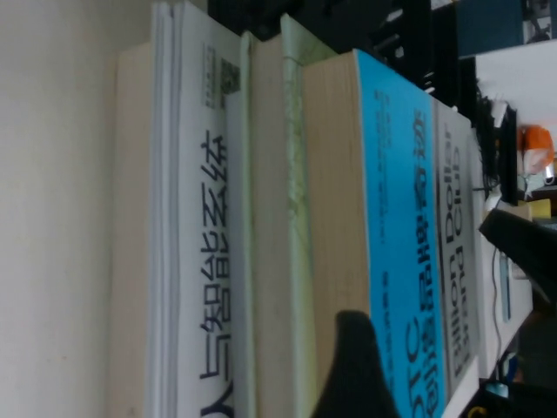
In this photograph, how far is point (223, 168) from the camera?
0.222 meters

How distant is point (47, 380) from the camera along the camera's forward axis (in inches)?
7.73

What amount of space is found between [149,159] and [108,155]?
0.027 meters

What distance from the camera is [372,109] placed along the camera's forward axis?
0.209 meters

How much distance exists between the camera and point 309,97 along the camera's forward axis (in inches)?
8.21

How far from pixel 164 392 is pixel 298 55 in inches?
5.48

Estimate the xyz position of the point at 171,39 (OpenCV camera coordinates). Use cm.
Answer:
(-4.1, -6.9, 20.7)

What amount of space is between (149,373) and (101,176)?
8.6cm

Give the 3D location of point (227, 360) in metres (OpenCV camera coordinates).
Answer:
(-0.020, 0.060, 0.218)

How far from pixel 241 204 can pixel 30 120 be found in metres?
0.085

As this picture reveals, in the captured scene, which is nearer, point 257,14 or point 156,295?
point 156,295

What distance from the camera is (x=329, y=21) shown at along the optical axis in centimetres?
25.9

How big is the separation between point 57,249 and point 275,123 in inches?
3.85

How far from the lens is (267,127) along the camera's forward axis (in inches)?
8.22

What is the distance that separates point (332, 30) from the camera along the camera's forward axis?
259mm

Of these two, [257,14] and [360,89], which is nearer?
[360,89]

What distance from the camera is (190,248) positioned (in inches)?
8.01

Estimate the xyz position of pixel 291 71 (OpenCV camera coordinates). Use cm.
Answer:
(0.6, -5.7, 20.6)

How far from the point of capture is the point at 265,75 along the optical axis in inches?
8.31

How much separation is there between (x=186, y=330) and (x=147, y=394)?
0.085 feet

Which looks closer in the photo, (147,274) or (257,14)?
(147,274)
